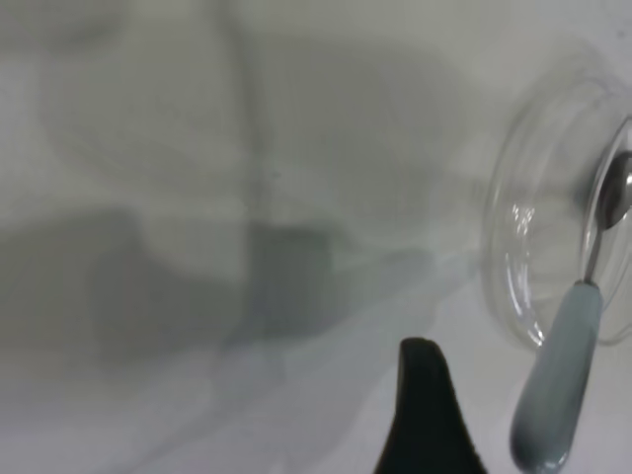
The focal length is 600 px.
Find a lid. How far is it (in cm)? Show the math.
Position in the image: (565, 130)
Edge pixels: (502, 322), (594, 63)
Span in the image = √((594 - 502)² + (322 - 63)²) = 275 px
Real span ≈ 8.6 cm
Depth = focal length · real span / span in the image = 600 · 8.6 / 275 = 18.8 cm
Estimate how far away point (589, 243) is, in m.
0.214
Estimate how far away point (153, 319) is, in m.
0.109
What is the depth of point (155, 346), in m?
0.110
